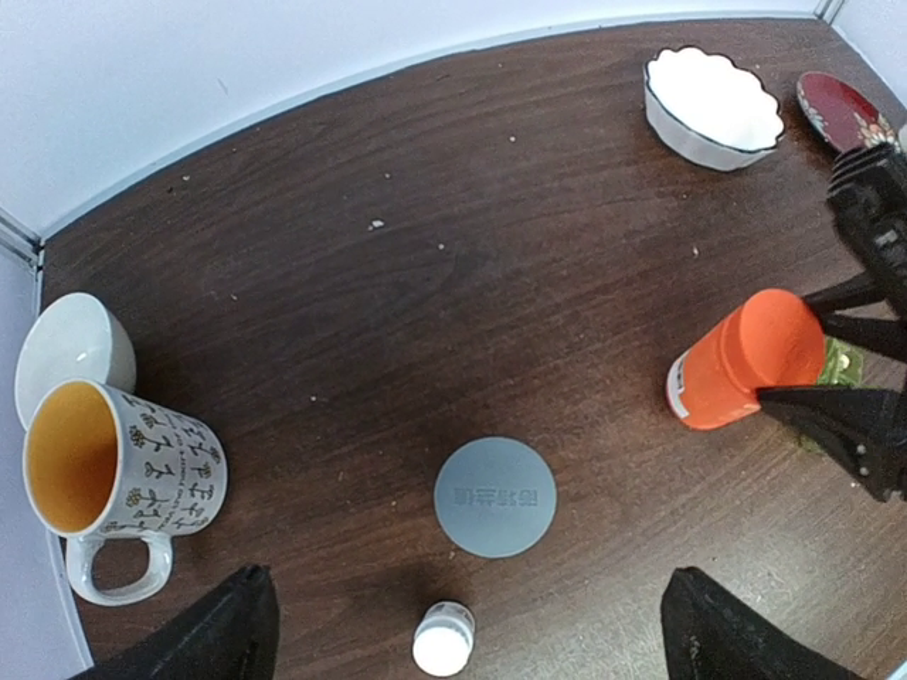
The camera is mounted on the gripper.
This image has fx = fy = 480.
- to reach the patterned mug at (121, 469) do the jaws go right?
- No.
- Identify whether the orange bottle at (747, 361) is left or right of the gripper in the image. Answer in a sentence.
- The lateral correction needed for the orange bottle at (747, 361) is to the right.
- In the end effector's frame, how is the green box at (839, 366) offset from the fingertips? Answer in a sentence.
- Using the gripper's own axes, the move from the fingertips to the green box at (839, 366) is 26.6 cm right, 3.3 cm down and 18.5 cm forward.
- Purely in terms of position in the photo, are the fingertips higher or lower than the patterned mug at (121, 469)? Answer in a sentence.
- In the photo, the fingertips appear lower than the patterned mug at (121, 469).
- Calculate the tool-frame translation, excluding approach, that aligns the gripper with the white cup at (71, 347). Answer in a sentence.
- In the end effector's frame, pointing the fingers straight at the white cup at (71, 347) calls for a shift of 32.0 cm left and 2.9 cm down.
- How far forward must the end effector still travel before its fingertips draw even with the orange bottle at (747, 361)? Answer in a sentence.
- Projected onto the approach axis, the distance from the fingertips to the orange bottle at (747, 361) comes to 11.1 cm.
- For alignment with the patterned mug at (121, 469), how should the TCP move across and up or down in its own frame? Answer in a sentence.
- To line the gripper up with the patterned mug at (121, 469) in its own frame, it should move 17.1 cm left and 4.2 cm down.
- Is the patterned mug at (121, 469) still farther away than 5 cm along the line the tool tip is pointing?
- Yes.
